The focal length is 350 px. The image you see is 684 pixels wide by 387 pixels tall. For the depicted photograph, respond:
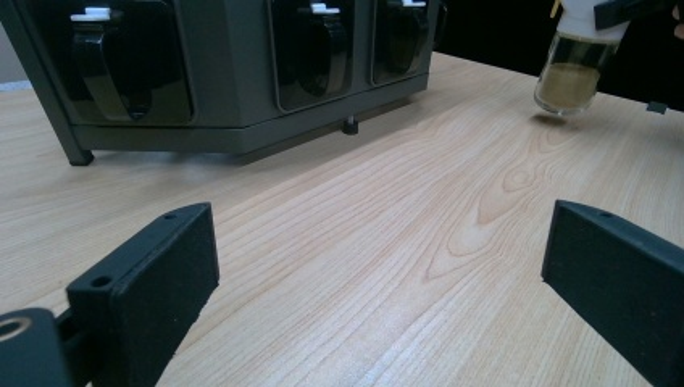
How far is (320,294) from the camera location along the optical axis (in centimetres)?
18.0

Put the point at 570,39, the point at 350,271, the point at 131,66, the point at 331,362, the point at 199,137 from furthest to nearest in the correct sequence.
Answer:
the point at 570,39 > the point at 199,137 > the point at 131,66 > the point at 350,271 > the point at 331,362

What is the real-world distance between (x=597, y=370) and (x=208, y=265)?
174 millimetres

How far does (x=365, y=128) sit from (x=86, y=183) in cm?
25.2

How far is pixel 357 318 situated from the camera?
0.169 m

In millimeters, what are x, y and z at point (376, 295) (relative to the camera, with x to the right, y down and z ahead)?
(18, 53, 182)

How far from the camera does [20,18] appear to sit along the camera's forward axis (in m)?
0.227

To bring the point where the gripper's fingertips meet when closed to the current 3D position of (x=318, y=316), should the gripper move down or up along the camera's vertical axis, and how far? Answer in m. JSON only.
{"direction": "down", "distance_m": 0.051}

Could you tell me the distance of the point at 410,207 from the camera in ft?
0.837

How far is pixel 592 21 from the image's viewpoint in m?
0.374

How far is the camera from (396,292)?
185 millimetres

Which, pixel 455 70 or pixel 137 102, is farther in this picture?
pixel 455 70

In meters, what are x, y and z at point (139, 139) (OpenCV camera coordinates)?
(-0.160, -0.043, 0.276)

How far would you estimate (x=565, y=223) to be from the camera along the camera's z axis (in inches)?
3.53

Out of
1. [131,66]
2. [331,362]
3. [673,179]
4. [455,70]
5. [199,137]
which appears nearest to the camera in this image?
[331,362]

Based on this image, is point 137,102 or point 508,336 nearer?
point 508,336

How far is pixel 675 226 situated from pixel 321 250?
26.5 cm

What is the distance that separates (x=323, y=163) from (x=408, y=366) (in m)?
0.187

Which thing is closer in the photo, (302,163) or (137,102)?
(137,102)

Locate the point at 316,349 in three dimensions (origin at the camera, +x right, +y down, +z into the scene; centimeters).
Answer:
(-1.1, 6.8, 15.3)

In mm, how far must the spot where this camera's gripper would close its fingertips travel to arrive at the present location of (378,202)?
145

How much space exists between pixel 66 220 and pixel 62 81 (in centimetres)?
10.4

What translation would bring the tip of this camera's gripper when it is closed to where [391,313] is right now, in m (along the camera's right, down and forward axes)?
(0.015, 0.052, 0.060)

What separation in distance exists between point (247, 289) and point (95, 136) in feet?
0.647

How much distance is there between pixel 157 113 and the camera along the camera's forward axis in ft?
0.848

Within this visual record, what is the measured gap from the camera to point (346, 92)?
0.336 metres

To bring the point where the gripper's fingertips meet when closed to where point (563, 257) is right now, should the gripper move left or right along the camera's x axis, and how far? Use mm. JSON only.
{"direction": "right", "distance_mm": 48}
